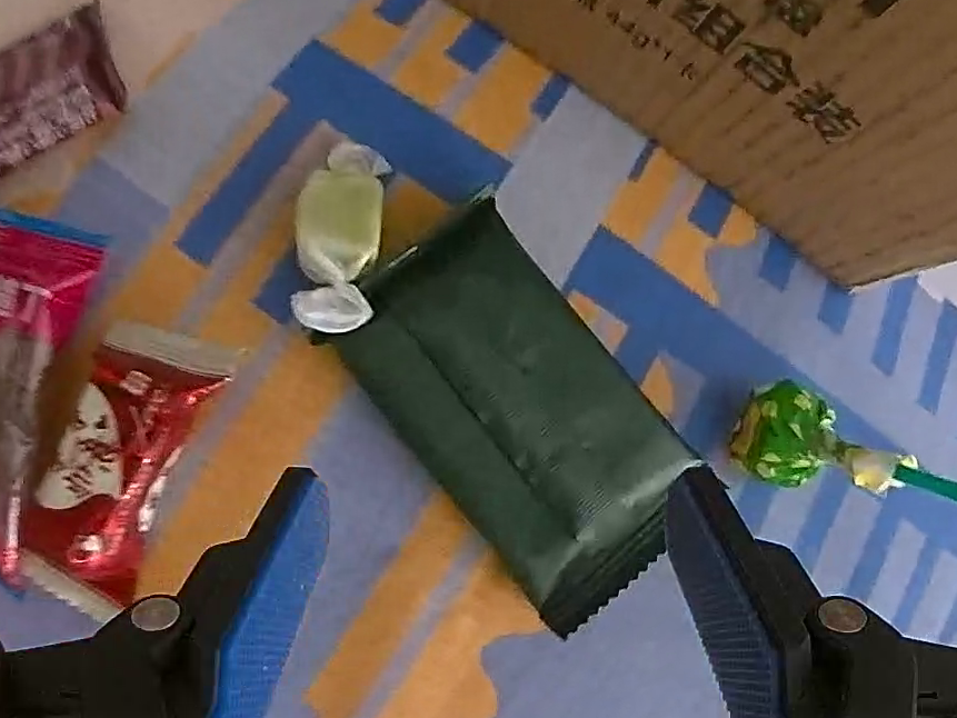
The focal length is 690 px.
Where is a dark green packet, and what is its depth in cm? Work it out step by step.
Pixel: (511, 398)
Opposite edges: (394, 259), (646, 569)
Apparent size = sqrt((646 - 394)**2 + (569 - 259)**2) = 400 px
Physical size ~ 8.9 cm
Distance = focal length * physical size / apparent size = 690 * 8.9 / 400 = 15.4 cm
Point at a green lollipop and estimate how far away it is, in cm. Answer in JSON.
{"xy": [795, 437], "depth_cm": 14.3}
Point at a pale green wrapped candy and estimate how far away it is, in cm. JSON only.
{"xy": [336, 237], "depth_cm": 13.9}
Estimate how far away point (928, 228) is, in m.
0.134
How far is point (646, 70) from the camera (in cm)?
15.2
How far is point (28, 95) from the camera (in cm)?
13.3
